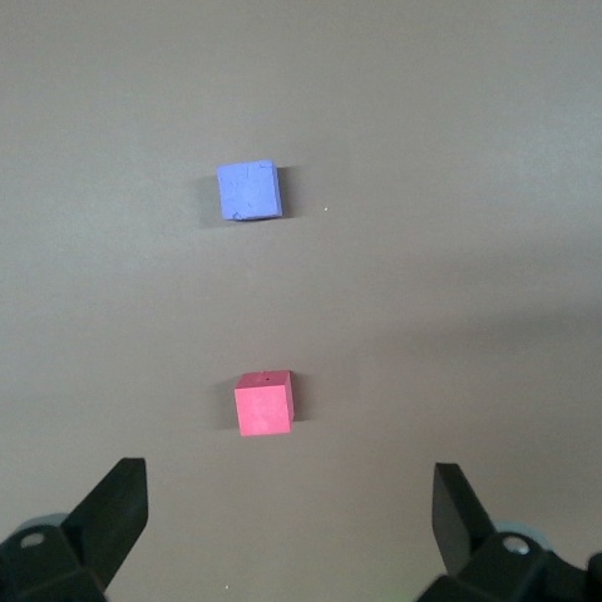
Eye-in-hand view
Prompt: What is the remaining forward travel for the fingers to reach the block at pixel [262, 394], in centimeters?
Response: about 39.5 centimeters

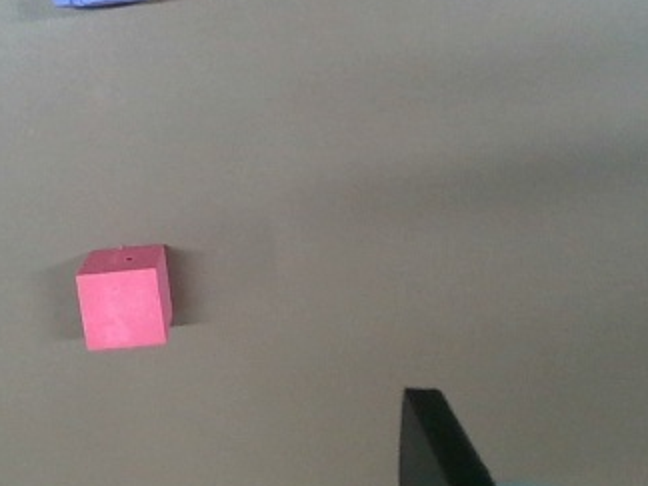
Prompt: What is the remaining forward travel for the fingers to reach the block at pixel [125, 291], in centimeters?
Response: about 39.5 centimeters

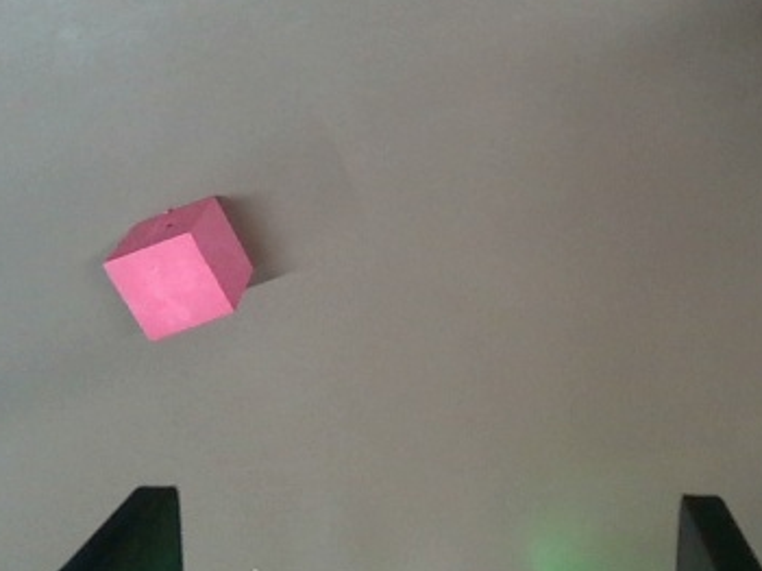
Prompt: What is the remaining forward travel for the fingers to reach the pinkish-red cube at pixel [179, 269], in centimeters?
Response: about 34.7 centimeters

